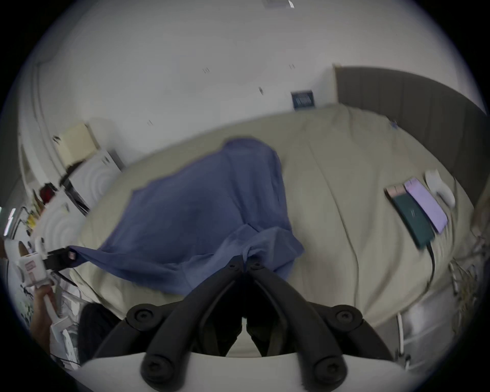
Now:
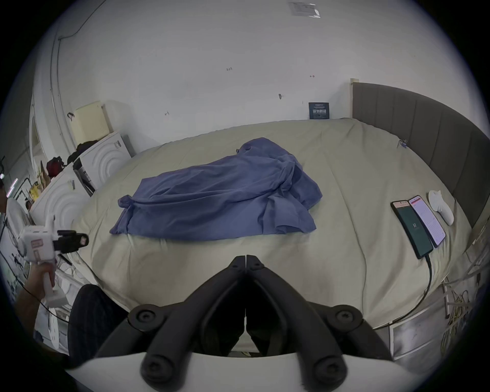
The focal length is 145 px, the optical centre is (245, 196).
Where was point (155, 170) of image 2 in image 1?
[143, 182]
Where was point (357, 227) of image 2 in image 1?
[348, 223]
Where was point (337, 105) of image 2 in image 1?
[321, 92]
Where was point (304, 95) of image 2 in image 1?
[285, 86]
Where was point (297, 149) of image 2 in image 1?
[280, 144]
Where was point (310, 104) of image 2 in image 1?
[293, 94]
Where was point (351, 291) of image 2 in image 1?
[343, 293]
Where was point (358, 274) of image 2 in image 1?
[350, 274]
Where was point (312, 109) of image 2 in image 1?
[295, 98]
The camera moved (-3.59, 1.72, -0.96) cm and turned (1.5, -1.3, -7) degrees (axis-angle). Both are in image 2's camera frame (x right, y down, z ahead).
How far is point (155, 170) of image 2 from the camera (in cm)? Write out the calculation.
Match in image 1: (143, 182)
Lens distortion: too large to triangulate
Depth ≈ 64.8 cm
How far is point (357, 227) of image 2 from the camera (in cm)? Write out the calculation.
Match in image 1: (348, 223)
Lens distortion: too large to triangulate
Depth ≈ 23.5 cm
